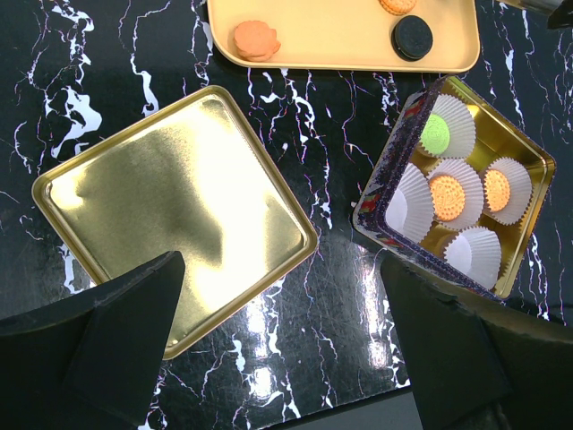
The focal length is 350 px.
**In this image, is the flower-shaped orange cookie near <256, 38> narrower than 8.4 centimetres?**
yes

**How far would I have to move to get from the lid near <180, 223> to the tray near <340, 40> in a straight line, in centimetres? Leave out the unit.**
24.3

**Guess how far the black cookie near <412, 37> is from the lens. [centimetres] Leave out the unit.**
36.8

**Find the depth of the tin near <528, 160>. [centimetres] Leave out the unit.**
38.4

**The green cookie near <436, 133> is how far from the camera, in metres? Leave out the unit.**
0.373

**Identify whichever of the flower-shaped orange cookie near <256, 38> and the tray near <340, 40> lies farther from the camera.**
tray

